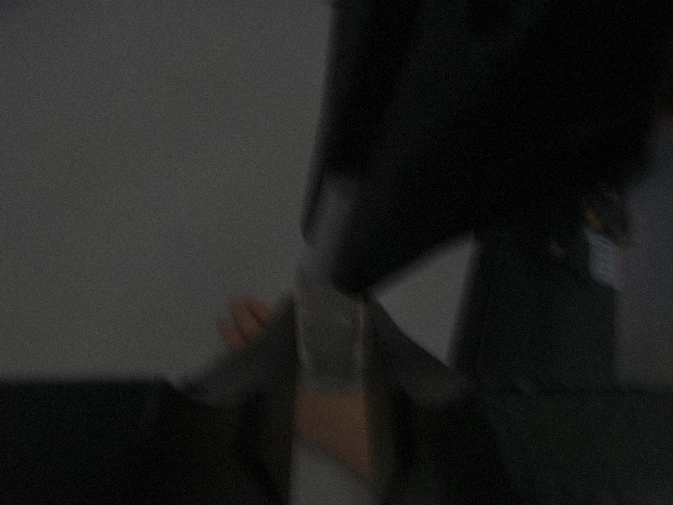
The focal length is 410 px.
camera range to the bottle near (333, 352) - 5 inches
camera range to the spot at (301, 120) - 21 inches
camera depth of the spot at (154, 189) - 18 inches
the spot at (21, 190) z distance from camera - 17 inches
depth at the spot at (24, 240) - 16 inches
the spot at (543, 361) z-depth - 16 inches
